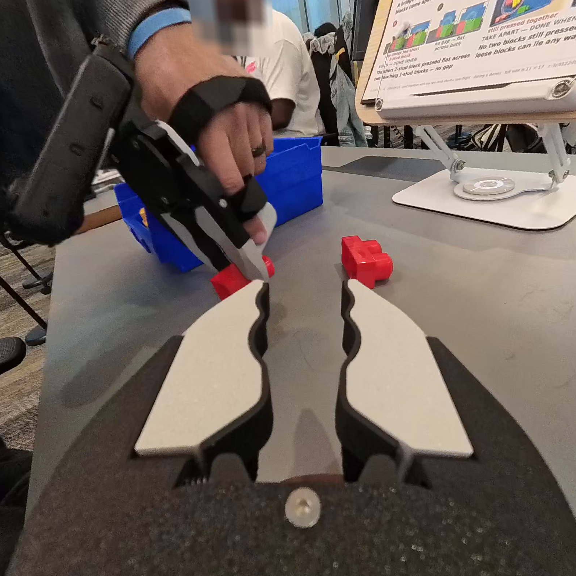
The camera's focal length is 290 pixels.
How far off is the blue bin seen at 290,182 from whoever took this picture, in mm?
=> 458 millimeters
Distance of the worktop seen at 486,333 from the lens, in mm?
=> 210 millimeters
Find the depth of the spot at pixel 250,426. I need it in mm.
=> 68 millimeters
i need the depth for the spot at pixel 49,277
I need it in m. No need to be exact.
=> 2.56 meters
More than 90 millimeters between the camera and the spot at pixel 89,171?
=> yes
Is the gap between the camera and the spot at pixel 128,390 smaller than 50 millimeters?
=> no
